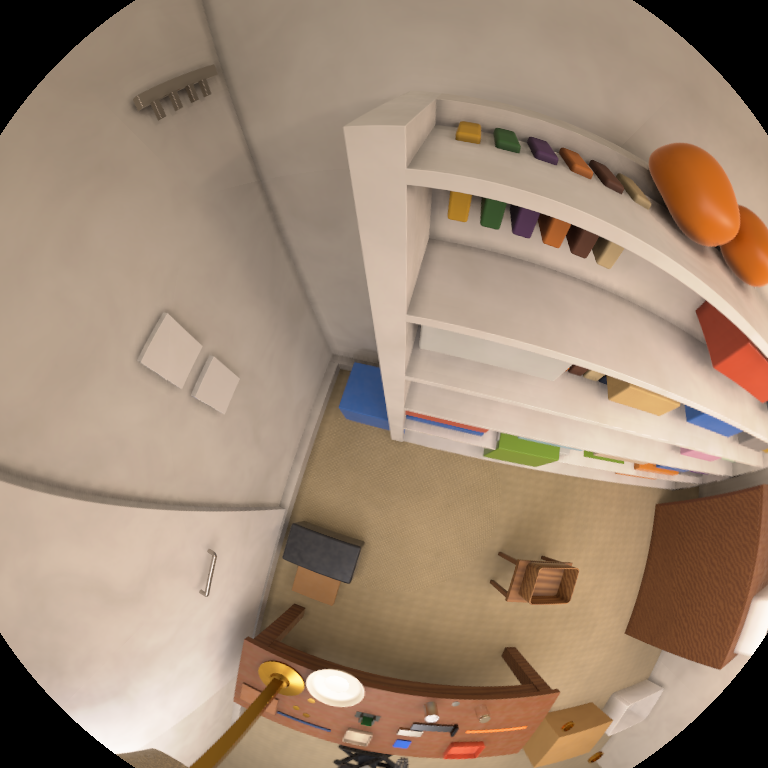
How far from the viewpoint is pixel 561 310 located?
2.106ft

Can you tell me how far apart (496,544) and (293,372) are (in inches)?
77.42

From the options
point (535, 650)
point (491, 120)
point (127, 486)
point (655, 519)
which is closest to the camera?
point (491, 120)

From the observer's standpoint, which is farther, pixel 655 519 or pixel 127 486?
pixel 655 519

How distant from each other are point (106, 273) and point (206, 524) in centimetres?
110.2

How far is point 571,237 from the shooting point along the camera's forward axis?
0.506 metres

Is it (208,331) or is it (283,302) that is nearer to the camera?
(208,331)

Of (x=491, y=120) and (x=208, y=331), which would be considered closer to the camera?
(x=491, y=120)

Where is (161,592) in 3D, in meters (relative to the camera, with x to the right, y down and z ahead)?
(-0.931, 0.872, 0.641)

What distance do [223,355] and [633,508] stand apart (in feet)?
11.231

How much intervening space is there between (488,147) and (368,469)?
205.9 centimetres

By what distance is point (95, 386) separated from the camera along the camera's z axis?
473 mm

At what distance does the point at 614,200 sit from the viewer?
0.301 m

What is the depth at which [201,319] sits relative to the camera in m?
0.871

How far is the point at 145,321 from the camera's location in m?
0.620

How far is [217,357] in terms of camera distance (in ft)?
3.328

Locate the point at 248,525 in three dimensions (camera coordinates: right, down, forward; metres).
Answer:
(-0.809, 0.844, 1.359)

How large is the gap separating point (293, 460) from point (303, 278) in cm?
134.6

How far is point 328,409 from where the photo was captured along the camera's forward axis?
7.464ft

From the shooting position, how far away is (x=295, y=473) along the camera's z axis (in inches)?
77.89

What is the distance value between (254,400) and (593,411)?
5.269 feet

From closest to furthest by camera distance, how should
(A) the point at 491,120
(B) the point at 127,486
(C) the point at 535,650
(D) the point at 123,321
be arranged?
(A) the point at 491,120 < (D) the point at 123,321 < (B) the point at 127,486 < (C) the point at 535,650

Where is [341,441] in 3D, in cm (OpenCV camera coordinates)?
(-34.1, 46.1, 216.3)
